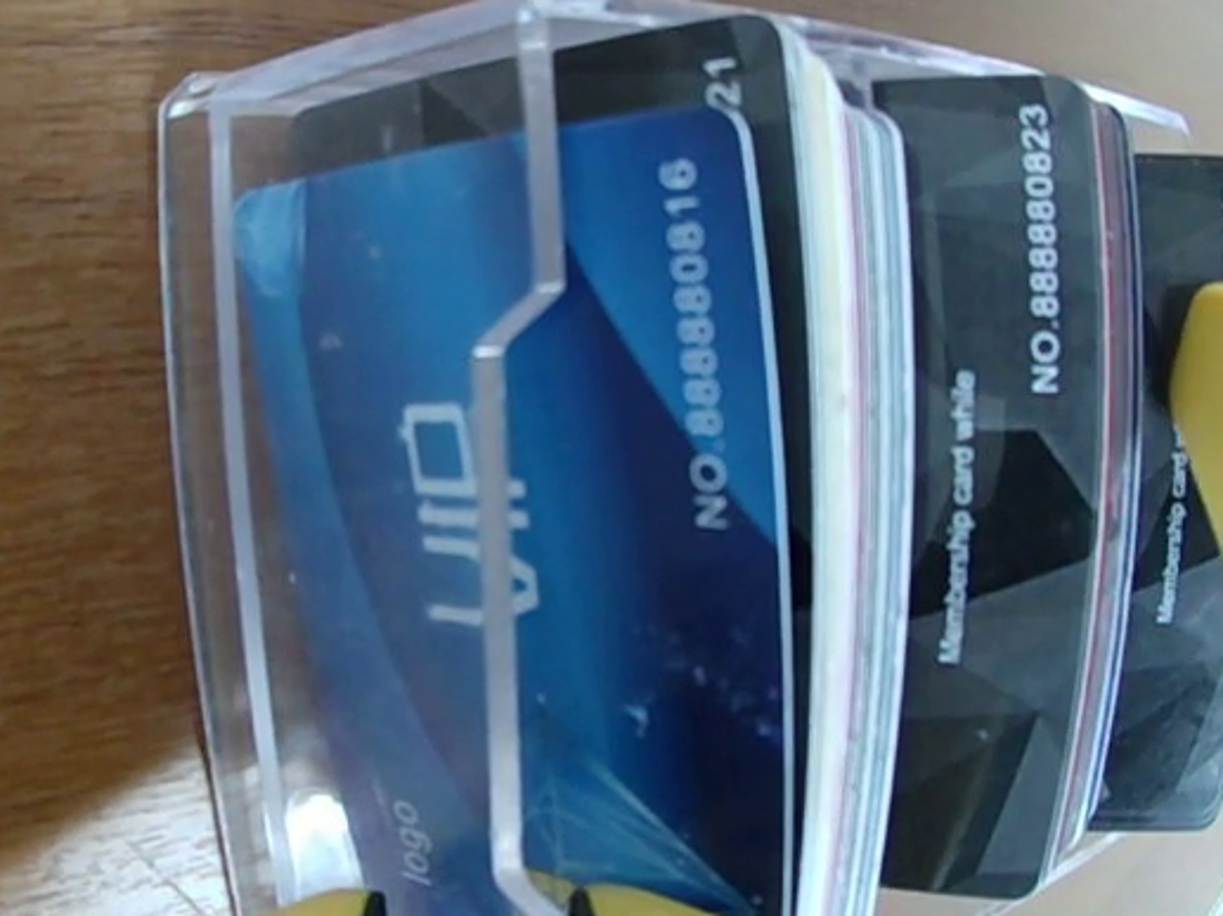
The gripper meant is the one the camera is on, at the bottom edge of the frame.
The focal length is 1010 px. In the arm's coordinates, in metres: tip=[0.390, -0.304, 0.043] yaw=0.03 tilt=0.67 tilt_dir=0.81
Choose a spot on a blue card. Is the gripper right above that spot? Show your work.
Blue card: at (538, 502)
Where the gripper would land: (518, 910)
Error right in the picture: about -0.005 m
Error up in the picture: about 0.042 m
Picture right, in the arm's axes = (cos(yaw), sin(yaw)) = (cos(0.03), sin(0.03)) = (1.000, 0.030)
Picture up, in the arm's axes = (-sin(yaw), cos(yaw)) = (-0.030, 1.000)
Move = error right * picture right + error up * picture up = -0.005 * (1.000, 0.030) + 0.042 * (-0.030, 1.000) = (-0.006, 0.042) m
New position = tip + move = (0.390, -0.304) + (-0.006, 0.042) = (0.384, -0.262) m
Length of the move = sqrt((-0.006)^2 + 0.042^2) = 0.042 m
Lined up (within 0.02 m)? 0.042 >= 0.02, so no
